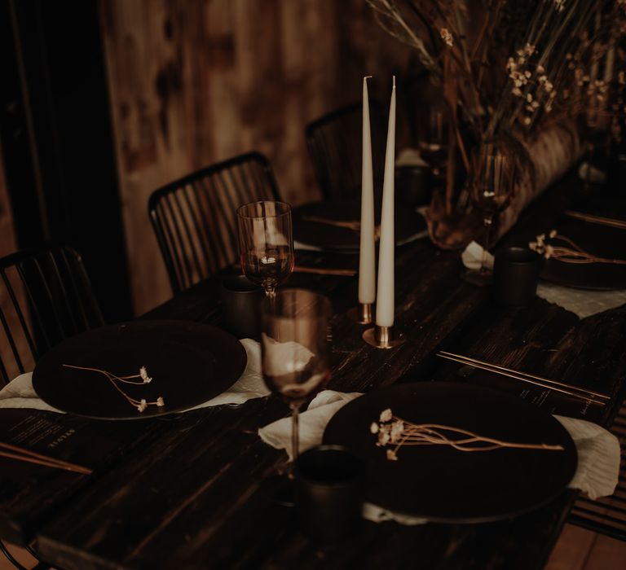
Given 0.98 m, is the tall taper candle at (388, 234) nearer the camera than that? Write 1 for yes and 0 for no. 0
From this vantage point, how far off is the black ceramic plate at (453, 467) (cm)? 126.7 cm
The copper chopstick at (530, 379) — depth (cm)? 148.3 cm
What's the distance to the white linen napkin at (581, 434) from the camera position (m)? 1.352 m
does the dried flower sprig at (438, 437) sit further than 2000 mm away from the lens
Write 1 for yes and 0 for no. 0
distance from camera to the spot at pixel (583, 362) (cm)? 152.7 cm
